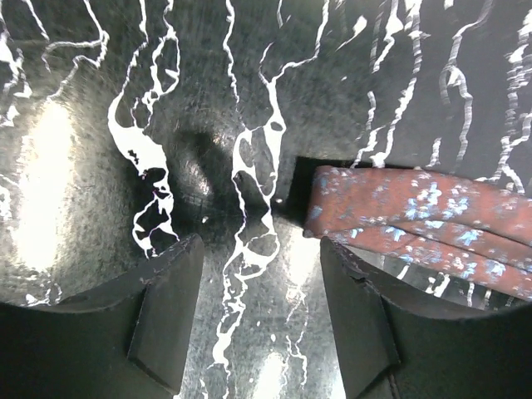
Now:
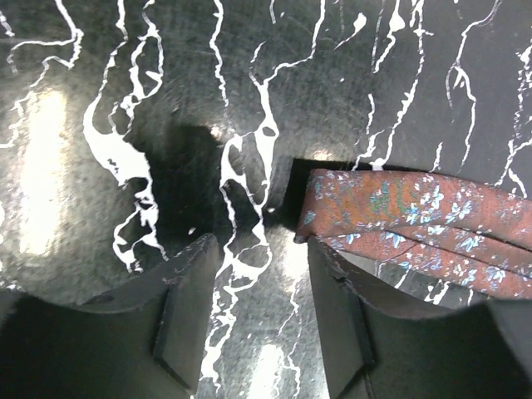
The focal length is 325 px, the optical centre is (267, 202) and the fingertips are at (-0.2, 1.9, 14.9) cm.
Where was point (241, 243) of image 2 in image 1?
[250, 232]
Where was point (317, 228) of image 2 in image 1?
[323, 222]
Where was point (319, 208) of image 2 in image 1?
[325, 203]
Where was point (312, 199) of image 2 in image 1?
[318, 195]
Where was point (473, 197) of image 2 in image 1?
[469, 193]
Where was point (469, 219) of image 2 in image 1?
[466, 214]
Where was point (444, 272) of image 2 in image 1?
[444, 264]
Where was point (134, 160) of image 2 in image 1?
[152, 151]
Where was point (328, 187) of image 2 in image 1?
[333, 183]
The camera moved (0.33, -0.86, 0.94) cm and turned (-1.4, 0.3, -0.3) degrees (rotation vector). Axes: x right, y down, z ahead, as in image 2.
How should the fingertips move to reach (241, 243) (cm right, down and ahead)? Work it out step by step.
Same point in image 1: (250, 232)
Lens distortion: small
With the camera's turn undone = (250, 232) rotated by (1.4, -0.3, 0.3) degrees = (248, 224)
Shift in y = 224 - 243 = -19 px
Pixels from centre = 224 - 202 = 22 px
Depth = (focal length * move down - pixels from centre * move ahead) / shift = (325 * (-0.86) - 22 * 0.94) / (-19) = (-279.5 - 20.68) / (-19) = -300.18 / (-19) = 15.8 cm
Right of the camera = (x - centre x) * depth / focal length = (241 - 267) * 15.8 / 325 = -1.3 cm
Down from the camera = (y - centre y) * depth / focal length = (243 - 202) * 15.8 / 325 = 2.0 cm
Offset = (right, down, depth) - fingertips = (-1.3, 2.0, 15.8) - (-0.2, 1.9, 14.9) = (-1.1, 0.1, 0.9) cm
Would the fingertips close on that exact spot? maybe
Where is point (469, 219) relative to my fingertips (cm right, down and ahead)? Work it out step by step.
Same point in image 1: (466, 214)
Lens distortion: small, but there's too little parallax to triangulate reliably
Depth by eye ≈ 19.2 cm
Right of the camera ≈ 12.1 cm
Down from the camera ≈ 1.0 cm
Offset = (right, down, depth) - fingertips = (12.1, 1.0, 19.2) - (-0.2, 1.9, 14.9) = (12.3, -0.9, 4.3) cm
Would the fingertips close on that exact spot? no
